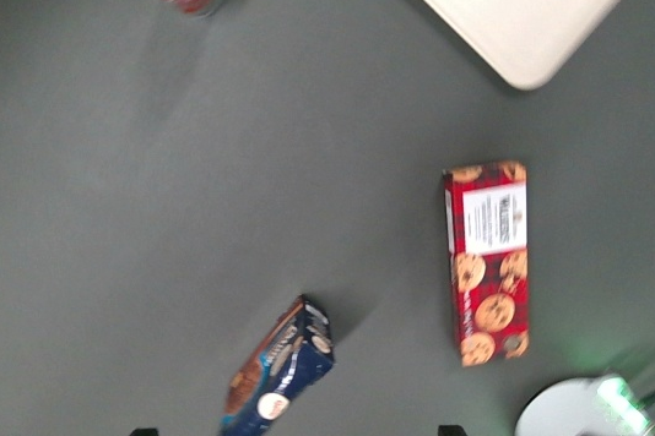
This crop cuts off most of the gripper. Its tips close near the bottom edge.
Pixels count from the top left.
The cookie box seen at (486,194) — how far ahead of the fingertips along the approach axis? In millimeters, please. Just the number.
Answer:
326
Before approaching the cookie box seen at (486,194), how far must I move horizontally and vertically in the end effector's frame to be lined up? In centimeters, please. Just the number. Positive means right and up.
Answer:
+17.0, +8.0
